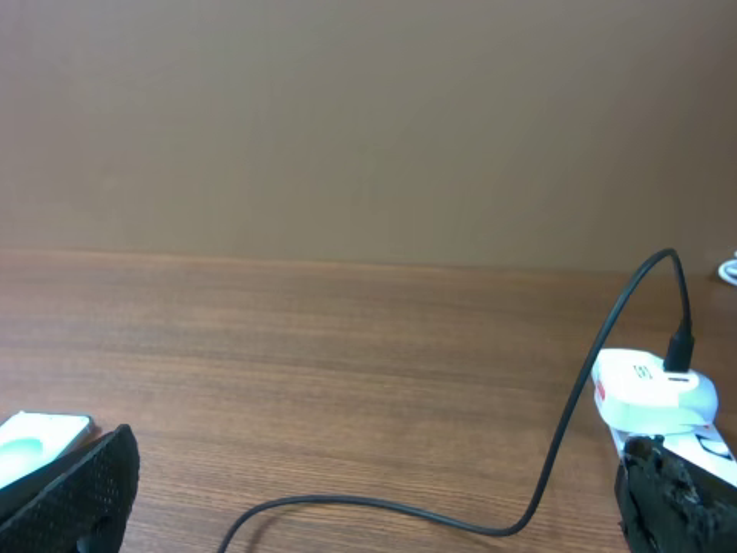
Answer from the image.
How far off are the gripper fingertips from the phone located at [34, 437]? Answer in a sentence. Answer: Distance is 371 mm.
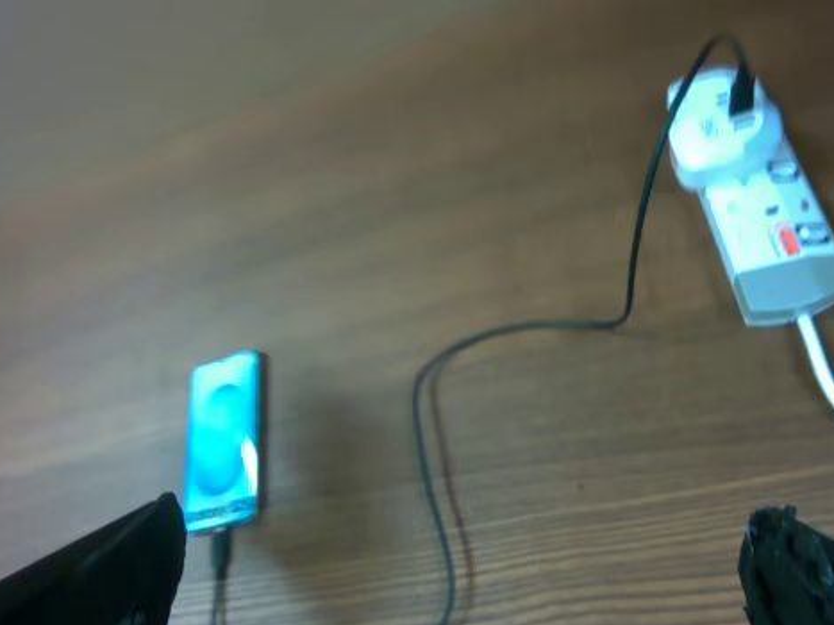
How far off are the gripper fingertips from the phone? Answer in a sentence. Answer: Distance is 444 mm.
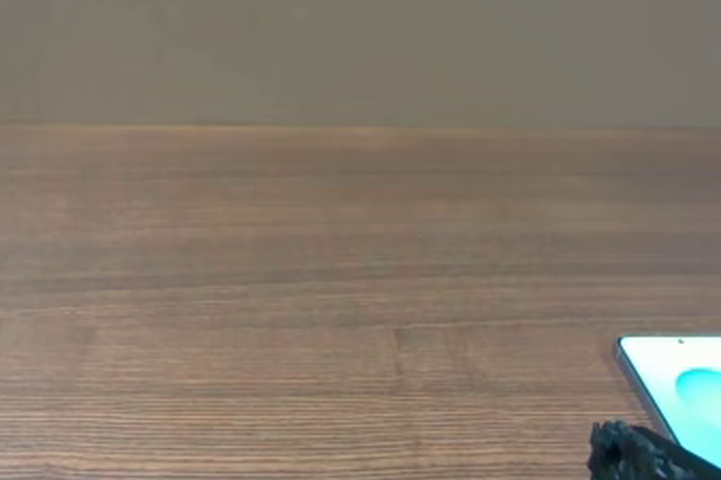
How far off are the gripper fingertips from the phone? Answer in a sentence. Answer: Distance is 321 mm.
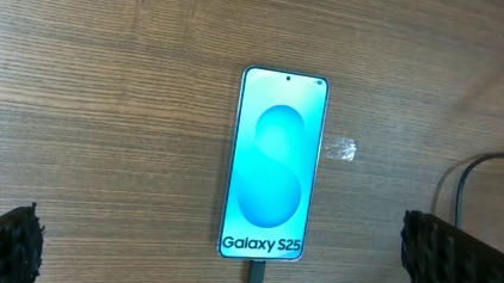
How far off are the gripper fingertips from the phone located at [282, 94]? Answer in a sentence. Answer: Distance is 206 mm.
